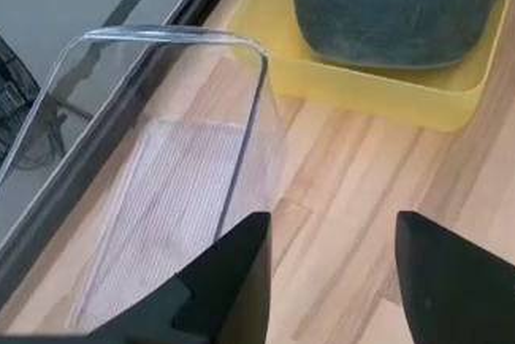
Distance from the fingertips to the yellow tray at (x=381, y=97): 26.2 centimetres.
